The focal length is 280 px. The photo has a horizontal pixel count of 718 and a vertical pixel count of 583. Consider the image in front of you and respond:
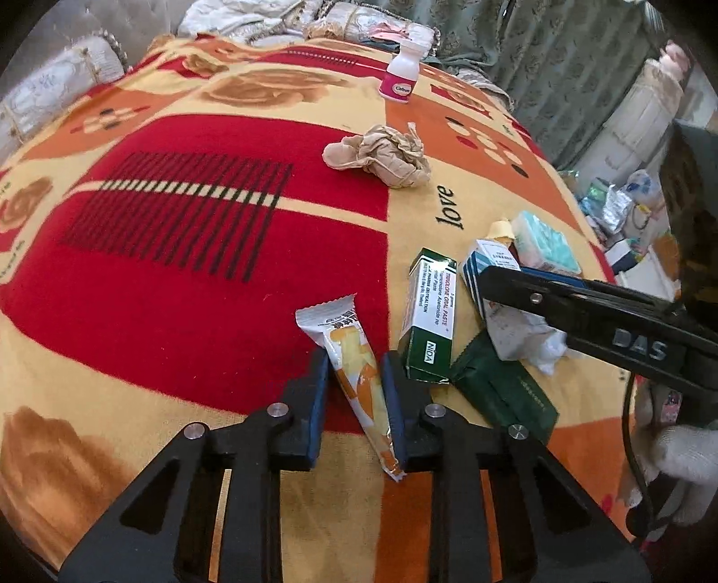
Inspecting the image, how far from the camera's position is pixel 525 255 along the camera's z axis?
19.5cm

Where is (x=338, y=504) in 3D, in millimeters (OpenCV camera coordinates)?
(-7, 89, 91)

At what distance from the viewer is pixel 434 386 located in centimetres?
13.0

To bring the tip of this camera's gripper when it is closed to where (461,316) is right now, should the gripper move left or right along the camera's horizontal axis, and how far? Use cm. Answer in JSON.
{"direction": "right", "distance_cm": 6.5}

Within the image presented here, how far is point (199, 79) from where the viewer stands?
1.233ft

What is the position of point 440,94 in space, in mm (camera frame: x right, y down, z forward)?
(179, -416, 449)

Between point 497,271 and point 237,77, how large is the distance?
15.72 inches

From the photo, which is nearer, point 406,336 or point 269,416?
point 269,416

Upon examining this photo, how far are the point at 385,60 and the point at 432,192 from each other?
61.9cm

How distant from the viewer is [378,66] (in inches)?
18.39

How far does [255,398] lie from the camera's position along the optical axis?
0.107 metres

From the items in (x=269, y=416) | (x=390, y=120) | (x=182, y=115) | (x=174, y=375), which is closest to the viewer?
(x=269, y=416)

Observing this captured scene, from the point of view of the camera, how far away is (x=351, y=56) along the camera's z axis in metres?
0.482

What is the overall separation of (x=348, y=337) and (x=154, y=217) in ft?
0.466

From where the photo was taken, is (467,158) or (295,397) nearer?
(295,397)

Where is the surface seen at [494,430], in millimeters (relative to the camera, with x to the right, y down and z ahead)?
(44, 43, 71)

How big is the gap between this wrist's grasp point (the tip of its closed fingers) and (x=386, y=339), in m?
0.021

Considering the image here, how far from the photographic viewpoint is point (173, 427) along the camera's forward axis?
8.8 cm

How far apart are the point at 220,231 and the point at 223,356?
7.4cm

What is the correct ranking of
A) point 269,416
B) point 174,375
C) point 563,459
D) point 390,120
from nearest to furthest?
point 269,416 < point 174,375 < point 563,459 < point 390,120

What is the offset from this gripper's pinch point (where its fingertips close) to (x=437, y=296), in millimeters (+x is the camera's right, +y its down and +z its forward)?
(41, -33, 4)

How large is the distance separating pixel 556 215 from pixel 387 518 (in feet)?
1.280

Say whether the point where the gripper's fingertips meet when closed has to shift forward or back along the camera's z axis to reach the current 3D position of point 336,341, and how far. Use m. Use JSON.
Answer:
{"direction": "back", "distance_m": 0.021}

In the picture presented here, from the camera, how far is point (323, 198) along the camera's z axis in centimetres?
17.9

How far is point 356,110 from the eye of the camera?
274mm

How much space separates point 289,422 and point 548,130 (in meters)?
2.457

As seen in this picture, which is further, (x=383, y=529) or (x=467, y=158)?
(x=467, y=158)
